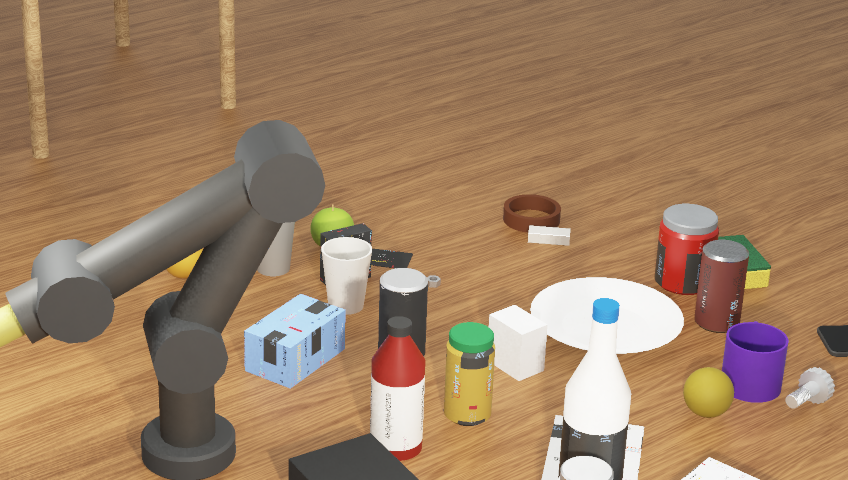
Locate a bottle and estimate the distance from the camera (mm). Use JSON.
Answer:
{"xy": [398, 391], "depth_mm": 2154}

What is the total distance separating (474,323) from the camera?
7.426ft

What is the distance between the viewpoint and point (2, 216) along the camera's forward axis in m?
2.769

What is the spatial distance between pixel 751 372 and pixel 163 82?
1412mm

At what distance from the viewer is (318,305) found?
2.418m

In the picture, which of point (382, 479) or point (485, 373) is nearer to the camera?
point (382, 479)

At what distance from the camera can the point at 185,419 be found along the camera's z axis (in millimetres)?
2131

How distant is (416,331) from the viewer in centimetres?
238.5

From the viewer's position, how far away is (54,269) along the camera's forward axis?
6.715ft

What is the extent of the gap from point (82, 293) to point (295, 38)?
1.557m

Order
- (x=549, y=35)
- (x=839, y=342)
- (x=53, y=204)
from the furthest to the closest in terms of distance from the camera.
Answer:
(x=549, y=35) → (x=53, y=204) → (x=839, y=342)

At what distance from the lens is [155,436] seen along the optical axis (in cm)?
217.1

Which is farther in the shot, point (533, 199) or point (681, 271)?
point (533, 199)

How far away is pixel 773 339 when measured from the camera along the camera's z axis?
2385 millimetres

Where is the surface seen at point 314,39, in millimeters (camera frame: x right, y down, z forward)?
(-221, -404, 3511)

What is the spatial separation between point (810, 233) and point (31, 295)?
4.359ft

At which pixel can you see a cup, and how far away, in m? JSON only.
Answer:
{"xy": [346, 272], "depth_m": 2.486}

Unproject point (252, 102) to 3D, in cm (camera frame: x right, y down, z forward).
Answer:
(-31.6, -25.4, 321.3)

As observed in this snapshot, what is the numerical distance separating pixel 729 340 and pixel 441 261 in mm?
522
